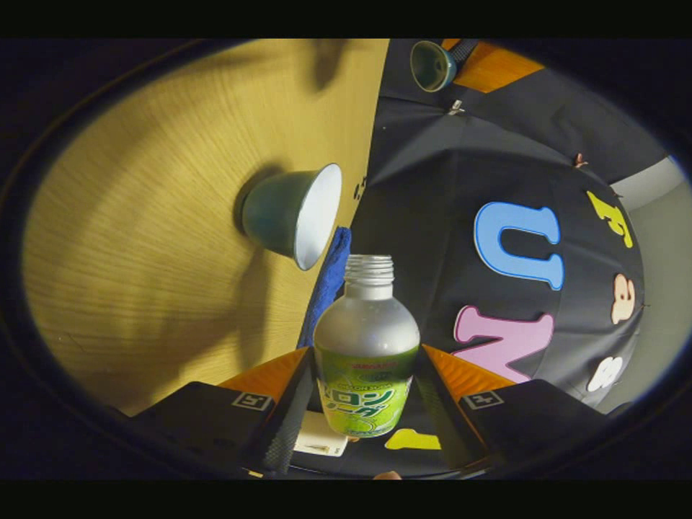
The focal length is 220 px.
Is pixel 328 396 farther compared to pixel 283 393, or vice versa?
pixel 328 396

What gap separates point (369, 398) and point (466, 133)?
31.94 inches

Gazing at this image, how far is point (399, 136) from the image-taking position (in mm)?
609

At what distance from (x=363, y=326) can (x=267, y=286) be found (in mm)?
136

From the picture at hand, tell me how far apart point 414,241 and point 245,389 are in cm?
56.0

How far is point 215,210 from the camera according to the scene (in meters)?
0.107

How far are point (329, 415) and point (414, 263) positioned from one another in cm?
48.6

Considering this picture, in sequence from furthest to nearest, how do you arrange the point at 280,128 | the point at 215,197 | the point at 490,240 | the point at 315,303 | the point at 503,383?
the point at 490,240 → the point at 315,303 → the point at 280,128 → the point at 215,197 → the point at 503,383

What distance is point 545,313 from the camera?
389 millimetres

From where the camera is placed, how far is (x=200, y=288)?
0.110 meters

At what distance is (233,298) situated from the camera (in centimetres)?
15.1

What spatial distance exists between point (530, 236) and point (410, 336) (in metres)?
0.623

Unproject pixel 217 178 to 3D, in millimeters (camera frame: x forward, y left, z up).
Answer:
(97, 74, 54)

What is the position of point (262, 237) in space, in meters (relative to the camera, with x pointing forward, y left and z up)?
(0.129, 0.053, 0.016)

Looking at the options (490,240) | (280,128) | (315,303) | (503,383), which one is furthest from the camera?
(490,240)

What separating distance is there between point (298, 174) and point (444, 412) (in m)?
0.164

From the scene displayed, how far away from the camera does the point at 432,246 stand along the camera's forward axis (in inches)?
21.71

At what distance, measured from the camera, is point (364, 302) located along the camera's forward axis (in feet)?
0.386

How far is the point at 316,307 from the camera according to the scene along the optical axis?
388mm

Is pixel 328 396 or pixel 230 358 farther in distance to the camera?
pixel 230 358

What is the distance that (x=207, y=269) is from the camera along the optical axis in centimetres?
11.4

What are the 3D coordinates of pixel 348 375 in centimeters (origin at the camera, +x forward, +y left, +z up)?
(10.3, 0.0, -7.1)
